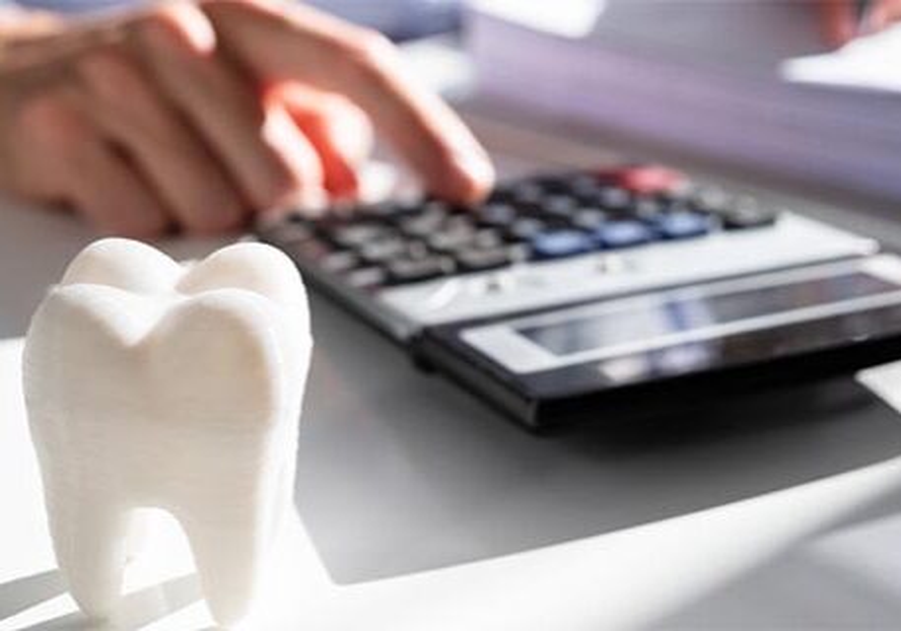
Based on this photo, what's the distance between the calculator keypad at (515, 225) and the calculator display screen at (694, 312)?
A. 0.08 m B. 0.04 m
A.
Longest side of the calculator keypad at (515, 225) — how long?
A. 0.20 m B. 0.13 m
B.
